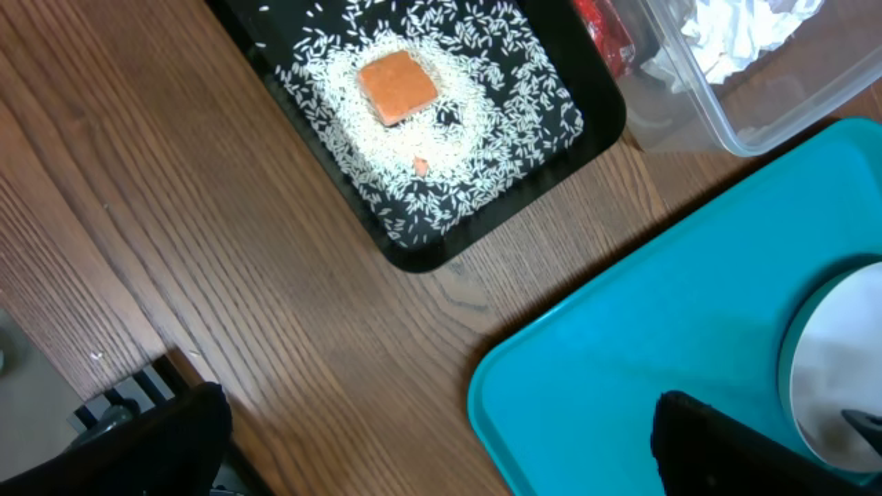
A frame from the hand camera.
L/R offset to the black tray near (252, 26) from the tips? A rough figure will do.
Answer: 5 inches left
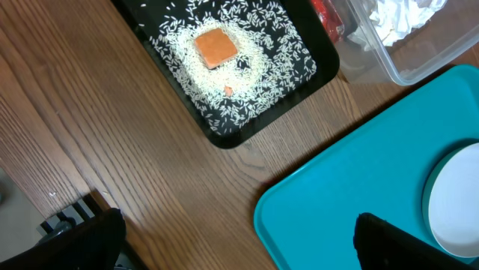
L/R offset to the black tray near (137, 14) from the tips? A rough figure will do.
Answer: 5 inches left
